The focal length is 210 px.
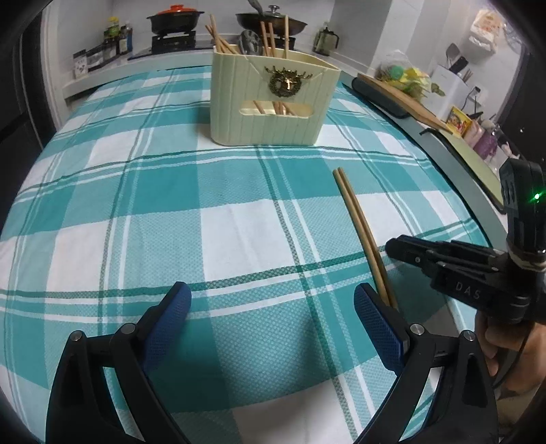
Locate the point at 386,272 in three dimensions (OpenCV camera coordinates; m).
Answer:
(0.114, 0.046, 0.184)

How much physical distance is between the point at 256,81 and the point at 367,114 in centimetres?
40.2

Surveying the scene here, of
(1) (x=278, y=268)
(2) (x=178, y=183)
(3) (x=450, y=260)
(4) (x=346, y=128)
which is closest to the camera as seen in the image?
(3) (x=450, y=260)

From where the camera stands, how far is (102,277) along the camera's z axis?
0.134 m

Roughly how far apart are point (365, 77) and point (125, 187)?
0.724m

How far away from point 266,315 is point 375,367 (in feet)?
0.342

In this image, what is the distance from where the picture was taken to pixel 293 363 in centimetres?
12.8

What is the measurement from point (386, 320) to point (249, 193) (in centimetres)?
17.5

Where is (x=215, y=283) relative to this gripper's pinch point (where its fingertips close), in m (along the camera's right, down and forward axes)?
(-0.043, 0.010, 0.025)

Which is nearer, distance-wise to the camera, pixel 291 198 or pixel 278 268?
pixel 278 268

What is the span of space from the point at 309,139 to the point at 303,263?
190mm

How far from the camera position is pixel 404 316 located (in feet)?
0.529

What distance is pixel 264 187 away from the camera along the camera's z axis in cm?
22.5

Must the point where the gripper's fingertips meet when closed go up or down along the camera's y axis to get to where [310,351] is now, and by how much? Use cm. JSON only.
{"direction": "down", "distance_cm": 5.9}

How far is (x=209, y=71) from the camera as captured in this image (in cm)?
47.5

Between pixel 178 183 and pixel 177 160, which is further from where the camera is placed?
pixel 177 160

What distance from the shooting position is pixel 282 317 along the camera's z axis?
0.487 feet

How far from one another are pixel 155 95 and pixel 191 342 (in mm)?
473

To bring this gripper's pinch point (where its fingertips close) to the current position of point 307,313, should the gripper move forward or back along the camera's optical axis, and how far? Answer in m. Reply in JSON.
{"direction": "forward", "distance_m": 0.023}

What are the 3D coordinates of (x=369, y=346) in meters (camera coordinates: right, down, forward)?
(0.082, 0.100, 0.141)

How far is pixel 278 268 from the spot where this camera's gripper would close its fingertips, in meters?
0.042

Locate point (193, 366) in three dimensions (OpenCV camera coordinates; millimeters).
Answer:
(-54, 97, 115)

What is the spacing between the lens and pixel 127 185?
19.5 centimetres

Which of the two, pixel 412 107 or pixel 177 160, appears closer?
pixel 177 160

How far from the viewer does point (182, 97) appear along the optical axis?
344 mm

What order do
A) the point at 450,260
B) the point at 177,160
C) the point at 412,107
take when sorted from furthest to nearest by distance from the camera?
the point at 412,107 → the point at 177,160 → the point at 450,260

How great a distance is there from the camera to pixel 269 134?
0.859 feet
